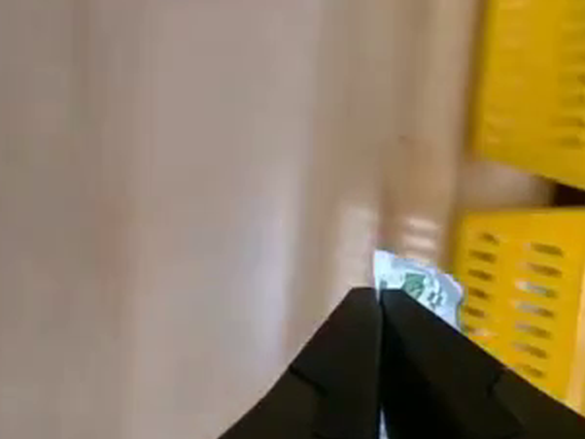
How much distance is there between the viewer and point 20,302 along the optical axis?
4.98 inches

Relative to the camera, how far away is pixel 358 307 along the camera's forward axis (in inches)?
3.80

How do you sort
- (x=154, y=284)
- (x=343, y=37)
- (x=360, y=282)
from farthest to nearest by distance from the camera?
(x=360, y=282)
(x=343, y=37)
(x=154, y=284)

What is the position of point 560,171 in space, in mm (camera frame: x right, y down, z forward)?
(90, -16, 207)

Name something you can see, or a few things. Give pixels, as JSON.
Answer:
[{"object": "packet", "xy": [416, 292]}]

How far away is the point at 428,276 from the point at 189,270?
63mm

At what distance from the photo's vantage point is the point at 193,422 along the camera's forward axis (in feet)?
0.537

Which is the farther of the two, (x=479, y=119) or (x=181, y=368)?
(x=479, y=119)

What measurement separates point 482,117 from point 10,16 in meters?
0.170

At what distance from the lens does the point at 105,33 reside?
0.427ft

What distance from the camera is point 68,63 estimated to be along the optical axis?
0.126 metres

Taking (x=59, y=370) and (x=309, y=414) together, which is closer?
(x=309, y=414)

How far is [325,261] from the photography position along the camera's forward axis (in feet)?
0.629

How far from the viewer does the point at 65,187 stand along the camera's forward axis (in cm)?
12.9

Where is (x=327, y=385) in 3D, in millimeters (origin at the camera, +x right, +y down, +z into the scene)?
(4, 18, 70)

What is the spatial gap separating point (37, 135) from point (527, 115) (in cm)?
16.4

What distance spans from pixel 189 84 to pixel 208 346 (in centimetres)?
6.6

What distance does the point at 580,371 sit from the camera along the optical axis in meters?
0.204
